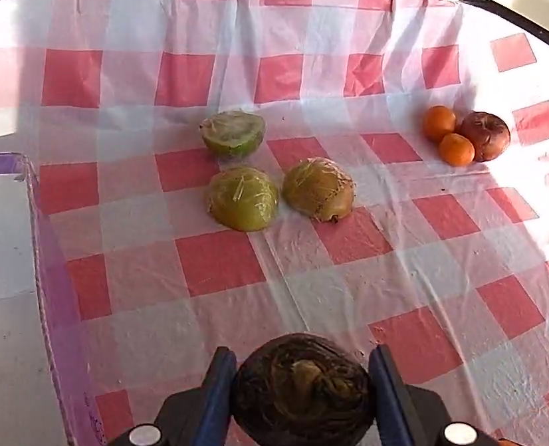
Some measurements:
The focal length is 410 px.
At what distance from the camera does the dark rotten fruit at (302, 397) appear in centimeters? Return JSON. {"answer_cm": 9.9}
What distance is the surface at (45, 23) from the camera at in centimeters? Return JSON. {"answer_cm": 27.8}
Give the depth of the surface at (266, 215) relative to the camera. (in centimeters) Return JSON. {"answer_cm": 33.1}
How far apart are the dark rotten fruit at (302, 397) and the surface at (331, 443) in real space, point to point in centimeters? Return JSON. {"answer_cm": 1.5}
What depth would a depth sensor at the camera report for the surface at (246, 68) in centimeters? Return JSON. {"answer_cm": 40.4}
